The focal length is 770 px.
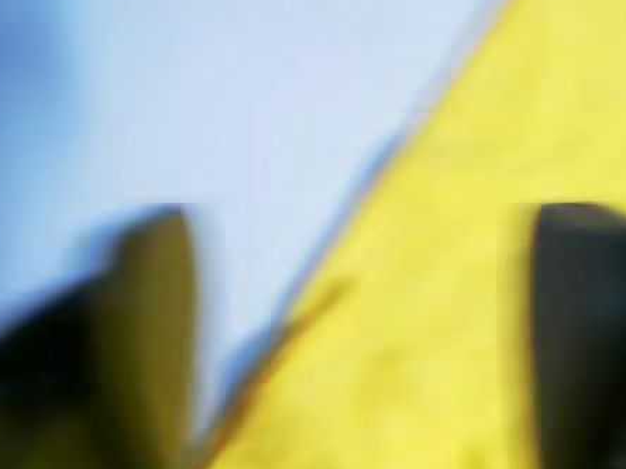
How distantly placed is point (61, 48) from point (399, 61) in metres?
0.109

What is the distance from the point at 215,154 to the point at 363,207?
5.0 centimetres

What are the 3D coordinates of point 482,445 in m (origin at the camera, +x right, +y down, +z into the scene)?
(0.054, 0.067, 0.235)

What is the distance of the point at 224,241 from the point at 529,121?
111 millimetres

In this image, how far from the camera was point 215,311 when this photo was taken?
238 millimetres

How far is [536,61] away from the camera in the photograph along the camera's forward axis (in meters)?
0.266

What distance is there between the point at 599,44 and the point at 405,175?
3.50 inches

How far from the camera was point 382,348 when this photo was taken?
0.783 feet

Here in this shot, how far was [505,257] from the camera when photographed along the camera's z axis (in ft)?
0.819

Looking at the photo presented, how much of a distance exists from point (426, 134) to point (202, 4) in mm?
85

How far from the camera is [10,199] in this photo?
240mm

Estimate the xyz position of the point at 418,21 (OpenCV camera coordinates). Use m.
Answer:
(0.037, -0.073, 0.265)

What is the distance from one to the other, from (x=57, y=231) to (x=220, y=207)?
0.049 metres

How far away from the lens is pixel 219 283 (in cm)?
24.0

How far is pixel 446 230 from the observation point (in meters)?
0.249

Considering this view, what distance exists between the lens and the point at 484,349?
0.242m

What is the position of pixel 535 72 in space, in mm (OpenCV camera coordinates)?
(78, -57, 265)

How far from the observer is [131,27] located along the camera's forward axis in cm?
25.5
